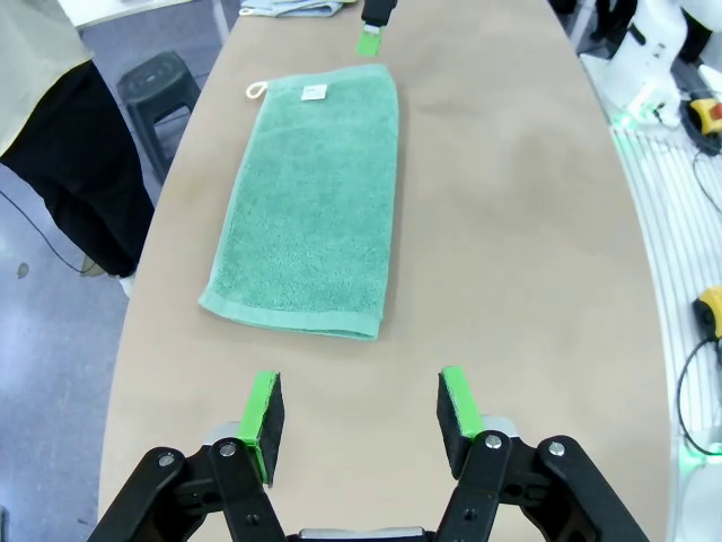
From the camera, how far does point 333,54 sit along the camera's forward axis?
1.797 feet

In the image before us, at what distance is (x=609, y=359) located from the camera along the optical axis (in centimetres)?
36.4

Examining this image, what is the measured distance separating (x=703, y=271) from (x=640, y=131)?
31.6cm

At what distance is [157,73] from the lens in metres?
1.20

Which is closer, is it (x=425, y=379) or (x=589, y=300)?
(x=425, y=379)

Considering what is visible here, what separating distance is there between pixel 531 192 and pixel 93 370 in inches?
58.07

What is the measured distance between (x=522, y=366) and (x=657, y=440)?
0.606ft

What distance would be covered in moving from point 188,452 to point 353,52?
0.56 metres

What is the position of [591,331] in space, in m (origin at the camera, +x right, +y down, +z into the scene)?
(0.242, 0.054, 0.377)

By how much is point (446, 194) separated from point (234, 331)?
0.879 feet

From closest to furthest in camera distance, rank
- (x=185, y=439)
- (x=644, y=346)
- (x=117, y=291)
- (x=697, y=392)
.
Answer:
(x=185, y=439) → (x=644, y=346) → (x=697, y=392) → (x=117, y=291)

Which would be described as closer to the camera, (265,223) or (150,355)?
(150,355)

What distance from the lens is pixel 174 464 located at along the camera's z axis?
0.09 m

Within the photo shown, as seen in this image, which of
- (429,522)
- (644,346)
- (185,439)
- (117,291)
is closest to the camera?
(429,522)

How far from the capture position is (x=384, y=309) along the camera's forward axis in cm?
39.1

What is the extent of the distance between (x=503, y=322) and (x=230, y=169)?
0.35 m

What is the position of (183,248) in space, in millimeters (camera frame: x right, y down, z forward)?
(-192, -33, 421)

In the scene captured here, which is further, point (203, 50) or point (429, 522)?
point (203, 50)

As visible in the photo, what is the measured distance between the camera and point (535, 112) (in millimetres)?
499

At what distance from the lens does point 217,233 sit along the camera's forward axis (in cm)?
42.7

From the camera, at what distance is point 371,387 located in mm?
361

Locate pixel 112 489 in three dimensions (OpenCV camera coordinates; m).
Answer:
(-0.246, 0.209, 0.317)

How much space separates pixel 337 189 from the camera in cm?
44.1
